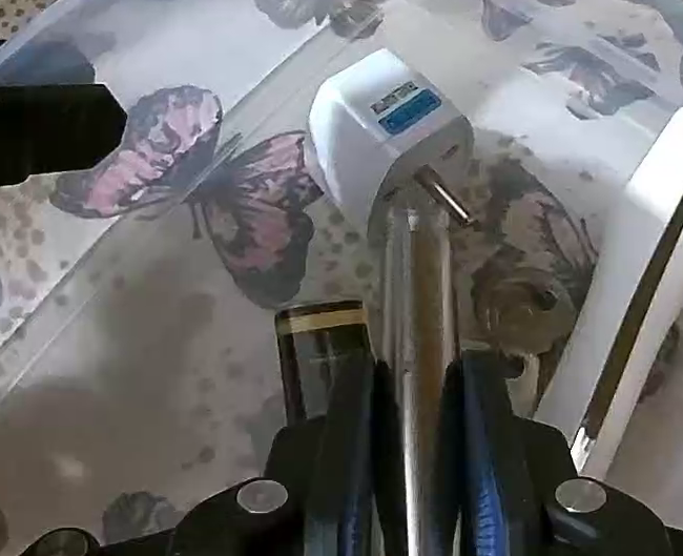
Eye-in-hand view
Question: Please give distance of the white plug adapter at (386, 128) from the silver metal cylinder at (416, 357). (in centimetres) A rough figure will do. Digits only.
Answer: 5

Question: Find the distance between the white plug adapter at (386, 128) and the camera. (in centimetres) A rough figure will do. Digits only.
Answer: 14

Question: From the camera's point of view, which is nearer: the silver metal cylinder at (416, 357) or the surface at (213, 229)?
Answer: silver metal cylinder at (416, 357)

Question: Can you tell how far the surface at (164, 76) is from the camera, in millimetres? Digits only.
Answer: 194

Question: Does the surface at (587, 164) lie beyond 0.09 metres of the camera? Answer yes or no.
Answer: yes

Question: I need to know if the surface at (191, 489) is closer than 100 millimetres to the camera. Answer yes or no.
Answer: no

